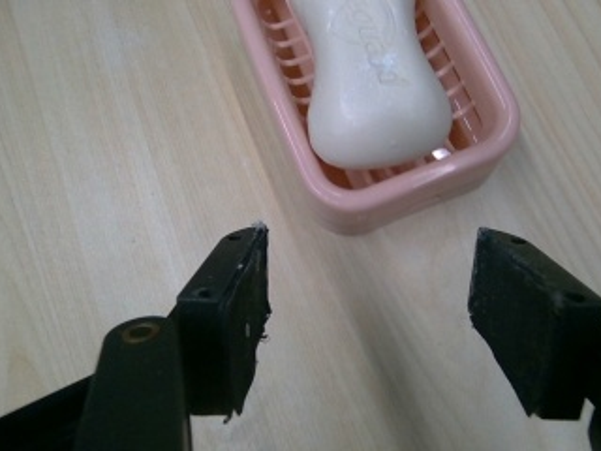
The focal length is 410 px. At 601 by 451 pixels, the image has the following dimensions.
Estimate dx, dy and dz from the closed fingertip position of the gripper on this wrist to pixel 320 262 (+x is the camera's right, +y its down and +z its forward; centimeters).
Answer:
(-0.8, 0.7, 5.9)

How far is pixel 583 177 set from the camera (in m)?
0.17

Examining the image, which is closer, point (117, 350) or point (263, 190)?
point (117, 350)

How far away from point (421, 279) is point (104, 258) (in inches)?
5.31

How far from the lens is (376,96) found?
0.439ft

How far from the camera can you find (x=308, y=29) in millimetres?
150

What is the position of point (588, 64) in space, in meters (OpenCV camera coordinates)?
(0.132, -0.074, 0.176)

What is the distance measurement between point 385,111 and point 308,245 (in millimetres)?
65

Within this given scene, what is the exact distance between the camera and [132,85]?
19.9cm

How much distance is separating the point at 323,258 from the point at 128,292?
83 millimetres

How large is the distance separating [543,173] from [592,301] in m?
0.12

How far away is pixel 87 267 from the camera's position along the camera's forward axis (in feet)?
0.59

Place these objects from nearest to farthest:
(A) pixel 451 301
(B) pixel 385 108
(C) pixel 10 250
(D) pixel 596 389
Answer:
(D) pixel 596 389, (B) pixel 385 108, (A) pixel 451 301, (C) pixel 10 250

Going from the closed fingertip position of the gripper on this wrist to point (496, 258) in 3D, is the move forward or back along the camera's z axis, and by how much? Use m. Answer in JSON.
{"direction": "back", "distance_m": 0.025}

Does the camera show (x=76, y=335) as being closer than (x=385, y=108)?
No

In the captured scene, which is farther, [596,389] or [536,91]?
[536,91]

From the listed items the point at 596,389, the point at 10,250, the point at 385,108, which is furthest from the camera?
the point at 10,250

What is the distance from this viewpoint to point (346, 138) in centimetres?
13.7

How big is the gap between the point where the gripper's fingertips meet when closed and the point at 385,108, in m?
0.05

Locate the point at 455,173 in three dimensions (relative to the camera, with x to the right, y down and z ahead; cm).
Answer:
(5.6, -1.9, 14.3)

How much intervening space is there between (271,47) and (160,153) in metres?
0.07

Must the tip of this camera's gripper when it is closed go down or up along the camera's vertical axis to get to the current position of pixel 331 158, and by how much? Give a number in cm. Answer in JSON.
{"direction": "up", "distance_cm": 3.2}

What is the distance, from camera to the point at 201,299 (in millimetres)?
69

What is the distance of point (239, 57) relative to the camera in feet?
0.64

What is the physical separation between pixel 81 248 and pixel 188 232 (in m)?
0.05

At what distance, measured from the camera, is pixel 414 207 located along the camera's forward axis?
0.528 ft

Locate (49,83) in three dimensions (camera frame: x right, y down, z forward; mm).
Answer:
(-120, -68, 203)
